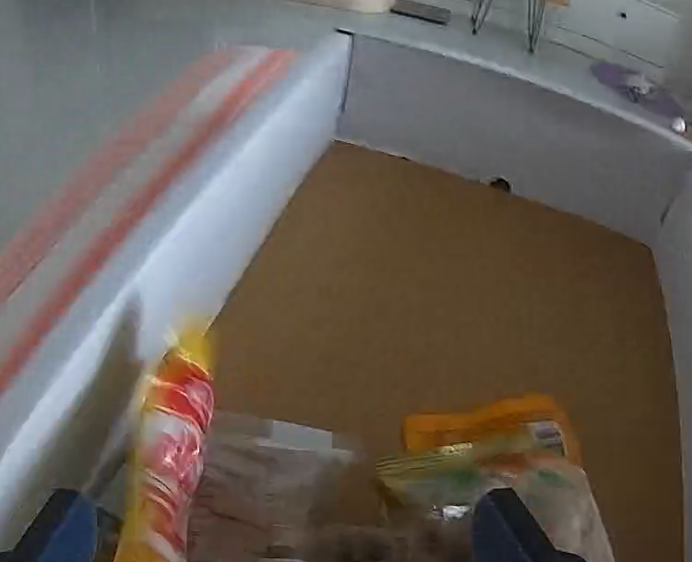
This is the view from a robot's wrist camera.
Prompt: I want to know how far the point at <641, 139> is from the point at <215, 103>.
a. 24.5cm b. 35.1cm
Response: b. 35.1cm

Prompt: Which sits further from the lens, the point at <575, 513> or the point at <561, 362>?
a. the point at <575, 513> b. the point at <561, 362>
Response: b. the point at <561, 362>

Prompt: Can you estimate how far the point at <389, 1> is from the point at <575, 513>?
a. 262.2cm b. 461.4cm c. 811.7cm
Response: a. 262.2cm

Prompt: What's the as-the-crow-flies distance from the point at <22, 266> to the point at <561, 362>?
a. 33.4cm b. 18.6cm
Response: a. 33.4cm

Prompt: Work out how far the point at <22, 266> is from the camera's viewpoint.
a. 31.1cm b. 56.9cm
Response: a. 31.1cm

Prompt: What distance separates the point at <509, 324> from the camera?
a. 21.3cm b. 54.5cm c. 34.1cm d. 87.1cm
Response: c. 34.1cm

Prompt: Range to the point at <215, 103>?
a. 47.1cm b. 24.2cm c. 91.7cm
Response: a. 47.1cm

